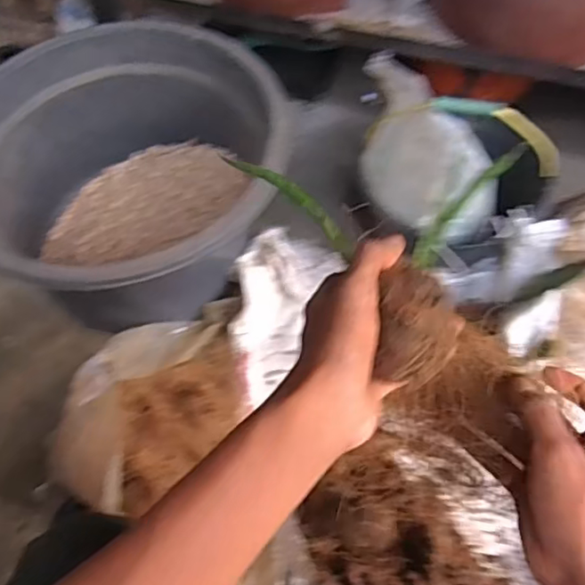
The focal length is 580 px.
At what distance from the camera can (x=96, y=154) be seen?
110.1 centimetres

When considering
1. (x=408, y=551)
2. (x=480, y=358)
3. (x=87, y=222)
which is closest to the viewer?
(x=480, y=358)

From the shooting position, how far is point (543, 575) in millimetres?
358

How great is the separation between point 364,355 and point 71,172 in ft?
3.002

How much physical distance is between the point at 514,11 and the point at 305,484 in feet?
2.603

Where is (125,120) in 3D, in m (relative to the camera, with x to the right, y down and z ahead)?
(-0.334, -0.343, 1.112)

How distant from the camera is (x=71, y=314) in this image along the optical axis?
892 millimetres

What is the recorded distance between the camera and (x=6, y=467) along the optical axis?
82.8cm

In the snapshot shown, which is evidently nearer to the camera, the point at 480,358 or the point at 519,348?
the point at 480,358

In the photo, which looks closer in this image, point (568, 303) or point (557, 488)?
point (557, 488)

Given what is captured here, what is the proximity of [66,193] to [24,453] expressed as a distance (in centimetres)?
49.4

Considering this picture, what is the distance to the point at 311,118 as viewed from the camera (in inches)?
48.40

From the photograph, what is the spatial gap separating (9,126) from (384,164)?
56.0 cm

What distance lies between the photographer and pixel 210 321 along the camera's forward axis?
893 millimetres

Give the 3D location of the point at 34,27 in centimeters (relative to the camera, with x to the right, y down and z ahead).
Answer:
(-57.4, -59.1, 121.0)

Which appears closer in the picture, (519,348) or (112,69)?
(519,348)

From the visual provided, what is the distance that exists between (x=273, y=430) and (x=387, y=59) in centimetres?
67.2

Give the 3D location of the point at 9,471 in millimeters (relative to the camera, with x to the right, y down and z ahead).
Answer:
(-425, 269, 830)

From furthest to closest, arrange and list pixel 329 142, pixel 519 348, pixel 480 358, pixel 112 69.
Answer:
1. pixel 329 142
2. pixel 112 69
3. pixel 519 348
4. pixel 480 358

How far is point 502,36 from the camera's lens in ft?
2.879

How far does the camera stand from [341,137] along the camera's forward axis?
1.250m

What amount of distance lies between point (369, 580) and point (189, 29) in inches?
32.64

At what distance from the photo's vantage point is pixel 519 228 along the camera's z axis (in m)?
0.808
